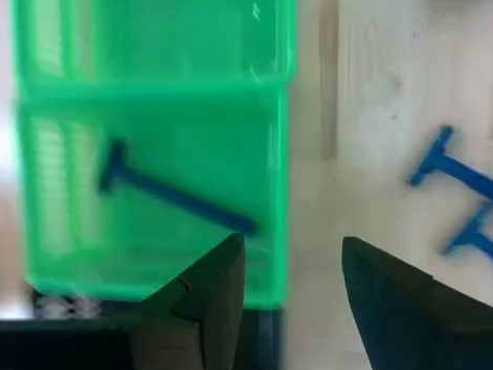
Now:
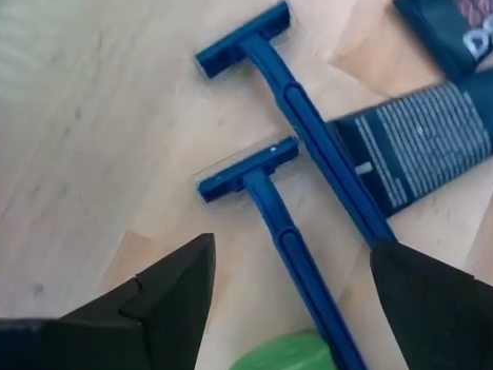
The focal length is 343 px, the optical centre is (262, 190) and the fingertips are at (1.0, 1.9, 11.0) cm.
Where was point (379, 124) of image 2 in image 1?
out of view
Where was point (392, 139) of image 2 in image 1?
out of view
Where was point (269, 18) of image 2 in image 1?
[442, 140]
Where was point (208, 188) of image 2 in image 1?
[444, 250]
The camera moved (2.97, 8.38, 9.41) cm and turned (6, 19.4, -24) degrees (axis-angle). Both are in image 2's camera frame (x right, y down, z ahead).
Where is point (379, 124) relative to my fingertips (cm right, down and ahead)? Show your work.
Match in image 1: out of view, so can't triangulate
Estimated depth ≈ 13.1 cm
Right of the camera = (x − centre x) × depth ÷ focal length = (379 − 262) × 13.1 ÷ 343 = 4.5 cm
Down from the camera = (y − centre y) × depth ÷ focal length = (124 − 190) × 13.1 ÷ 343 = -2.5 cm
Offset = (right, down, depth) − fingertips = (4.5, -2.5, 13.1) − (1.0, 1.9, 11.0) = (3.5, -4.4, 2.1) cm
Would closing now pinch that exact spot? no
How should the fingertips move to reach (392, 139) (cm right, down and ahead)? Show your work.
Match in image 1: out of view, so can't triangulate
Estimated depth ≈ 13.0 cm
Right of the camera = (x − centre x) × depth ÷ focal length = (392 − 262) × 13.0 ÷ 343 = 4.9 cm
Down from the camera = (y − centre y) × depth ÷ focal length = (139 − 190) × 13.0 ÷ 343 = -1.9 cm
Offset = (right, down, depth) − fingertips = (4.9, -1.9, 13.0) − (1.0, 1.9, 11.0) = (3.9, -3.8, 2.0) cm
Would closing now pinch that exact spot? no
